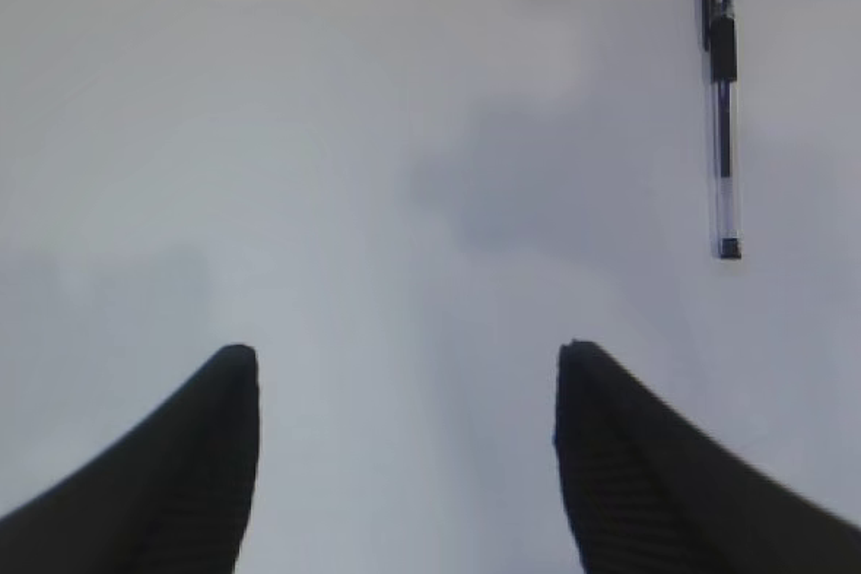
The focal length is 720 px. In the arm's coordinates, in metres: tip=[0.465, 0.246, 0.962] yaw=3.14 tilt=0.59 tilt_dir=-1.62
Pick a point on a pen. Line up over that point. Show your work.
Pen: at (720, 97)
Going straight down, the gripper lands at: (388, 378)
Error right in the picture ≈ 0.151 m
Error up in the picture ≈ 0.127 m
Picture right, in the arm's axes = (cos(yaw), sin(yaw)) = (cos(3.14), sin(3.14)) = (-1.000, 0.002)
Picture up, in the arm's axes = (-sin(yaw), cos(yaw)) = (-0.002, -1.000)
Move = error right · picture right + error up · picture up = 0.151 · (-1.000, 0.002) + 0.127 · (-0.002, -1.000) = (-0.151, -0.127) m
Target = tip + move = (0.465, 0.246) + (-0.151, -0.127) = (0.314, 0.119) m
Length of the move = √((-0.151)² + (-0.127)²) = 0.197 m
Lined up to begin with (within 0.02 m)? 0.197 ≥ 0.02, so no
